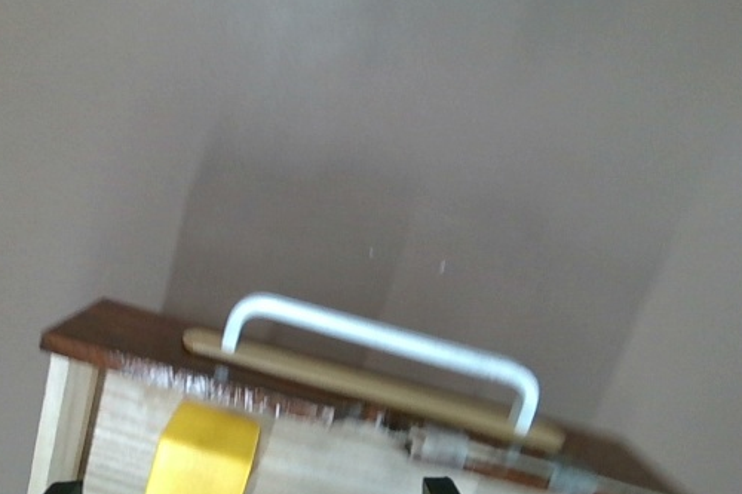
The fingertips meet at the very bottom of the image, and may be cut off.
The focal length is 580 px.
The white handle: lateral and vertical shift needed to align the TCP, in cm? 5.8cm to the right, 1.6cm up
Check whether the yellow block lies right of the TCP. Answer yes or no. No
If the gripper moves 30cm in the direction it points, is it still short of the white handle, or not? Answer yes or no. No
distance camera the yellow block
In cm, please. 30.0cm
